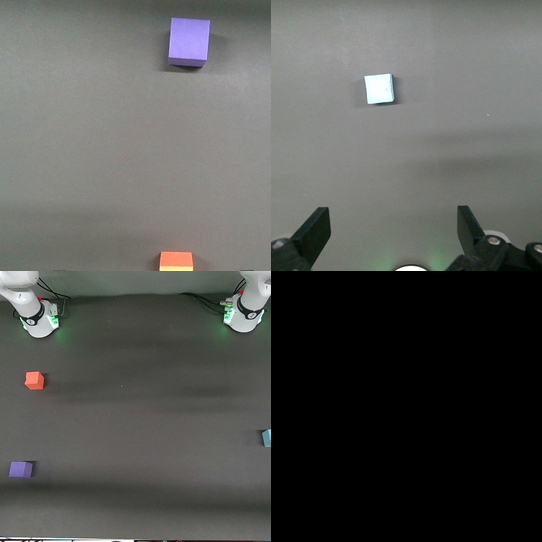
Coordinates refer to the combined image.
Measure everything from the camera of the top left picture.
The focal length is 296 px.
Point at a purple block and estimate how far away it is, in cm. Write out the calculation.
Location: (189, 41)
Opposite edges: (169, 41), (209, 44)
Apparent size = √((209 - 169)² + (44 - 41)²) = 40 px
Physical size ≈ 6.4 cm
Distance from the camera = focal length · physical size / apparent size = 296 · 6.4 / 40 = 47.4 cm
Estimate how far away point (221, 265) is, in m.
0.58
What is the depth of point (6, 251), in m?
0.59
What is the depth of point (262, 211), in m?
0.56
